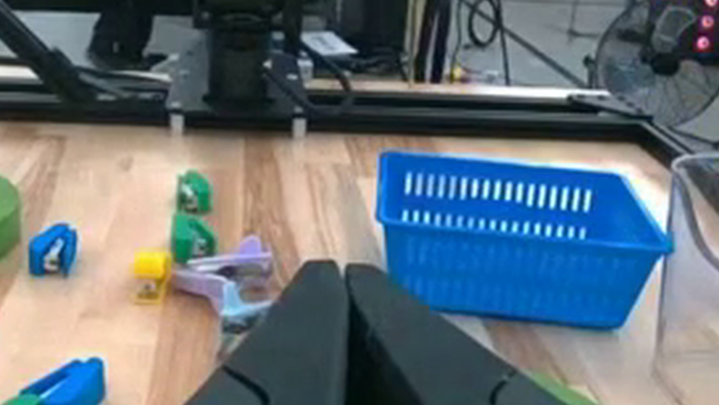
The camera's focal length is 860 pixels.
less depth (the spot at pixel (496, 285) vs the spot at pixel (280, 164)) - the spot at pixel (496, 285)
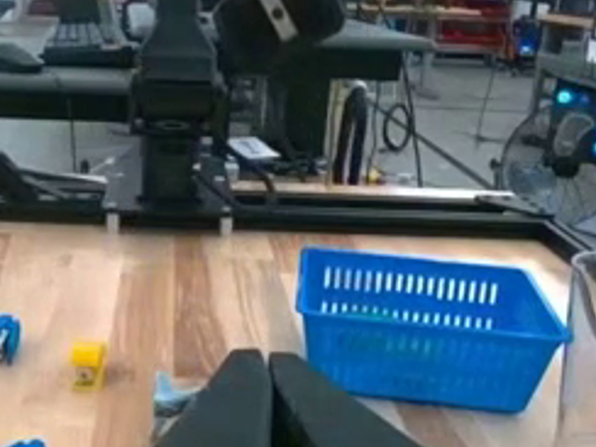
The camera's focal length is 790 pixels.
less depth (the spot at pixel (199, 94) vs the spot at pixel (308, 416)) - the spot at pixel (308, 416)
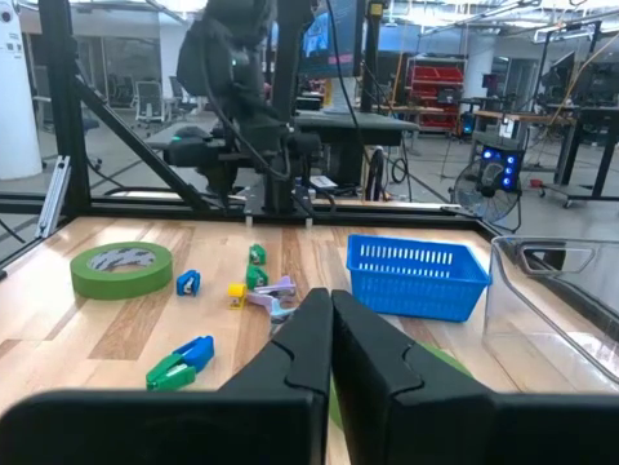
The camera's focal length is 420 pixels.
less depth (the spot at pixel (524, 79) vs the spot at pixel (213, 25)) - the spot at pixel (213, 25)
